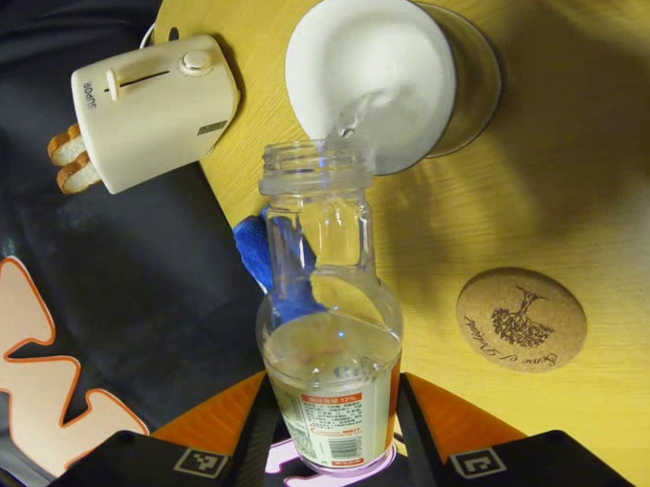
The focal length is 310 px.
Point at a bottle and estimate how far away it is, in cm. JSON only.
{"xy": [328, 326], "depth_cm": 10.0}
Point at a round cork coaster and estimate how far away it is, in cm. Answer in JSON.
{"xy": [519, 311], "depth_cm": 15.2}
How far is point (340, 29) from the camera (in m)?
0.105
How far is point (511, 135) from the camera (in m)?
0.116
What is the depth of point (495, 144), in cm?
12.6
